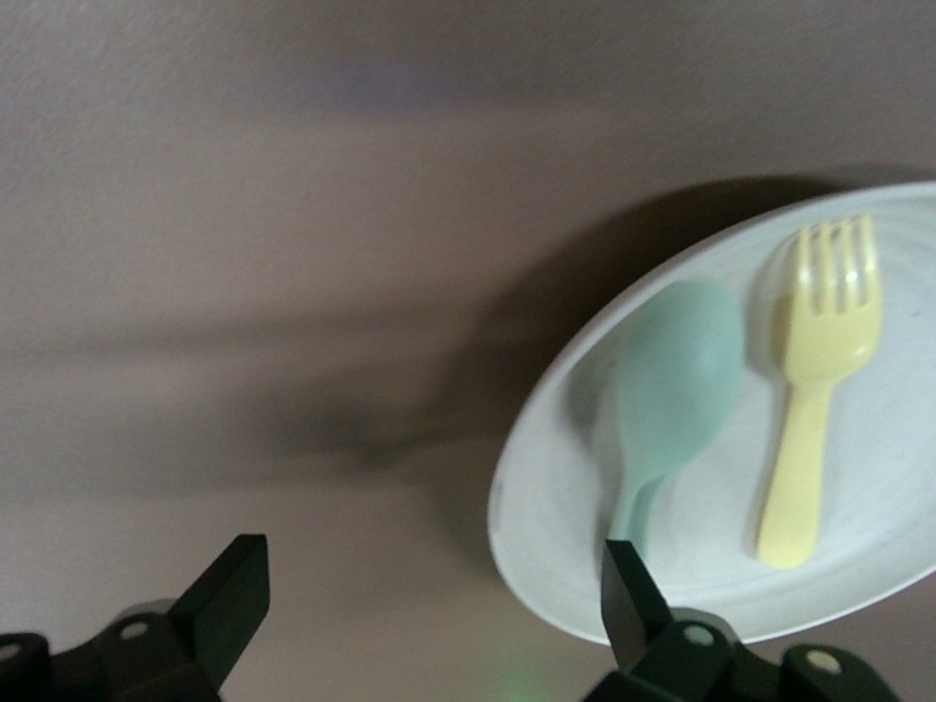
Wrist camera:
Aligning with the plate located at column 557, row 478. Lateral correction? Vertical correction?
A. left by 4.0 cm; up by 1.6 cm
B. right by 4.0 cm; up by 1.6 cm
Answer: B. right by 4.0 cm; up by 1.6 cm
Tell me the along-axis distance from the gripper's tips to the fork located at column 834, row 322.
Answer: 0.6 cm
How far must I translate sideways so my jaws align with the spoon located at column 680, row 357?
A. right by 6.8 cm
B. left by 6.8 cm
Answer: A. right by 6.8 cm
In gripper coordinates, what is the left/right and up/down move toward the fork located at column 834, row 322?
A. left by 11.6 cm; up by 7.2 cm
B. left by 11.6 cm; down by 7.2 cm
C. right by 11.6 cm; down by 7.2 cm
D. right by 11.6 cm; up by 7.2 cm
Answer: D. right by 11.6 cm; up by 7.2 cm
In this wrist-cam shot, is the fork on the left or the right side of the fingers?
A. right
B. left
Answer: A. right
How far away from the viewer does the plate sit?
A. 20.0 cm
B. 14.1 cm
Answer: A. 20.0 cm
